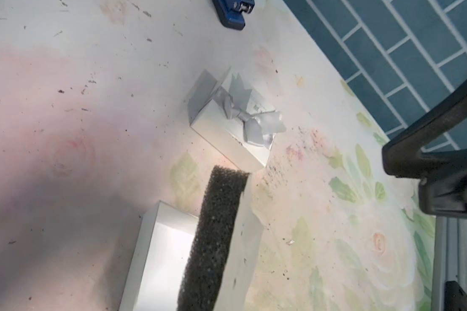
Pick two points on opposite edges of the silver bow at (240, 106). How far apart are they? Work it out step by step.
Physical size ≈ 6.9 cm
Edges: (220, 86), (273, 137)
Size in pixels = sqrt((273 - 220)^2 + (137 - 86)^2) = 74 px
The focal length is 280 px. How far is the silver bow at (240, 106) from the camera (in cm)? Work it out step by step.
Depth = focal length * physical size / size in pixels = 280 * 6.9 / 74 = 26.1 cm
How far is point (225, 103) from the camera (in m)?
0.257
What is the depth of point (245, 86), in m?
0.285
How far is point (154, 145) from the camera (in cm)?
23.3
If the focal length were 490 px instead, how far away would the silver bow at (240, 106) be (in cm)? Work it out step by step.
Depth = focal length * physical size / size in pixels = 490 * 6.9 / 74 = 45.7 cm
